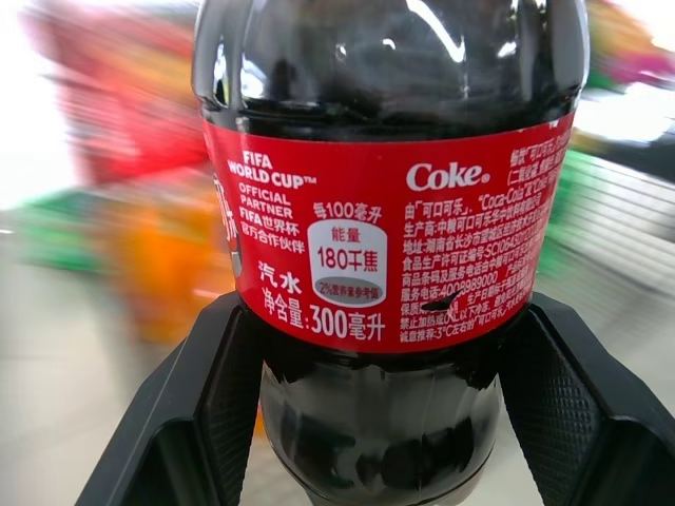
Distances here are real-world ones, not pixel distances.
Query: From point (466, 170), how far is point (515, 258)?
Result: 0.7 in
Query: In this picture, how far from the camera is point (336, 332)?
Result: 2.5 in
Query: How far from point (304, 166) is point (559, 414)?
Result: 2.1 in
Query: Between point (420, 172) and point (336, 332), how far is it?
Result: 1.1 in
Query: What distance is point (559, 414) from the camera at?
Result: 2.5 in
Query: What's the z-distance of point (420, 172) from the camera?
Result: 2.0 in
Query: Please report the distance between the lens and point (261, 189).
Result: 2.3 in
